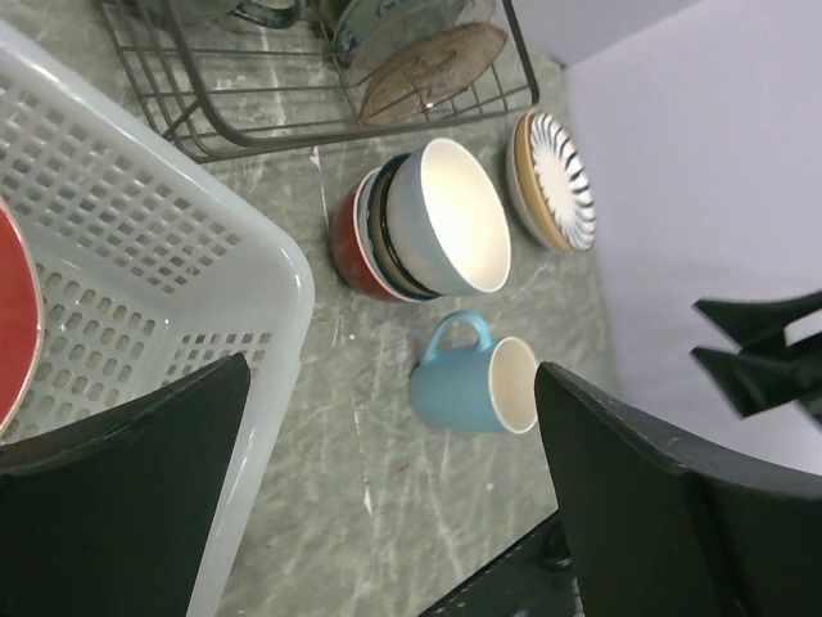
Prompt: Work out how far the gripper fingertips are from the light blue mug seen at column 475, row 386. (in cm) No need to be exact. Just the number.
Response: 28

